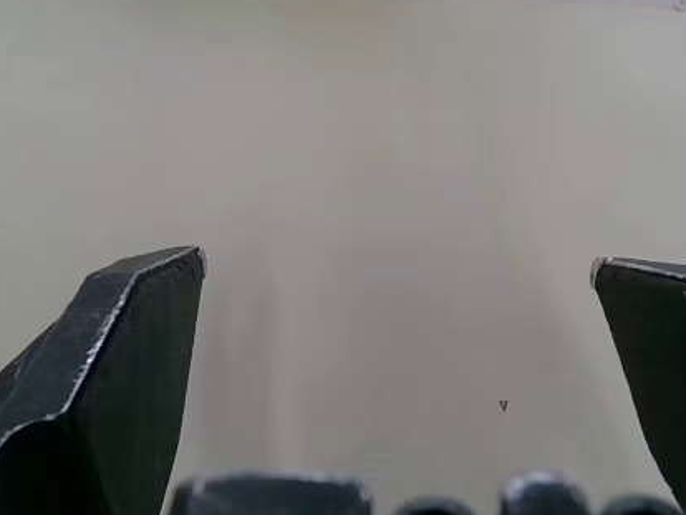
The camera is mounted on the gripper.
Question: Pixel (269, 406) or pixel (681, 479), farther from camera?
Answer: Pixel (269, 406).

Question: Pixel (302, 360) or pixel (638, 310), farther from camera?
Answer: Pixel (302, 360).

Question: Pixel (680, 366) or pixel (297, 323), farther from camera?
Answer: Pixel (297, 323).

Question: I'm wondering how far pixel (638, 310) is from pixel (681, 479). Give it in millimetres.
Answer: 22 millimetres.

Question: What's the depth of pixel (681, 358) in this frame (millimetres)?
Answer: 79 millimetres.

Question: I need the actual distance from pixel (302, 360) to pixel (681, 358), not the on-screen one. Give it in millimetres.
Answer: 72 millimetres.

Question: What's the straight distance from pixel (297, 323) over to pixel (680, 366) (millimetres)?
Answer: 75 millimetres.

